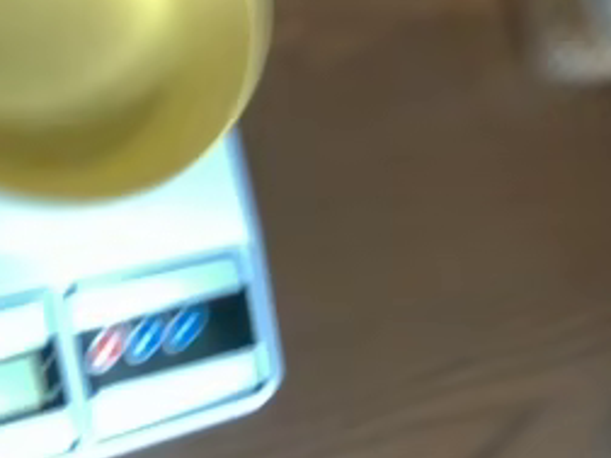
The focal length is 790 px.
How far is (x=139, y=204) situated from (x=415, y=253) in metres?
0.136

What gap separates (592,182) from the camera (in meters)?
0.409

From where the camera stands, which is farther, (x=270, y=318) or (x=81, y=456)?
(x=270, y=318)

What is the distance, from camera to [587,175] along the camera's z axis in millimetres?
407

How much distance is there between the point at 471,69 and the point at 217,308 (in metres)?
0.178

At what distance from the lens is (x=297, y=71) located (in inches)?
13.25

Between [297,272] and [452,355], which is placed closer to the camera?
[297,272]

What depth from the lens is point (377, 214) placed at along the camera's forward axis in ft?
1.140

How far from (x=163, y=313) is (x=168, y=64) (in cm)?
8.7

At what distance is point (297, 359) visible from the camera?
12.73 inches

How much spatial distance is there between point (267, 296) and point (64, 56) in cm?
12.6

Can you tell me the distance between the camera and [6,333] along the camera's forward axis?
25.2cm

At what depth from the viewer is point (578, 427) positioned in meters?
0.388

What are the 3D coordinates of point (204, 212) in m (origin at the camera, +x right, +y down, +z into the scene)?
(-0.037, -0.006, 0.286)

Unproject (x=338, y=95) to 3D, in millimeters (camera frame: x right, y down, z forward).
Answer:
(13, -58, 345)

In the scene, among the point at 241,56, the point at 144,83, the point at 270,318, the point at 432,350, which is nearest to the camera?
the point at 241,56

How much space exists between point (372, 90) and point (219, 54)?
12.2 centimetres

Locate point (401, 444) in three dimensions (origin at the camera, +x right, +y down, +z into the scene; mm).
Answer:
(40, 93, 342)

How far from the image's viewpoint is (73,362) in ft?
0.864

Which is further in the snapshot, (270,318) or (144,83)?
(270,318)

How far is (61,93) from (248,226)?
85 millimetres

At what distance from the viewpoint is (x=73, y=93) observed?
248 millimetres

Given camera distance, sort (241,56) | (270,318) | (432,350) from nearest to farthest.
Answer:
(241,56) → (270,318) → (432,350)
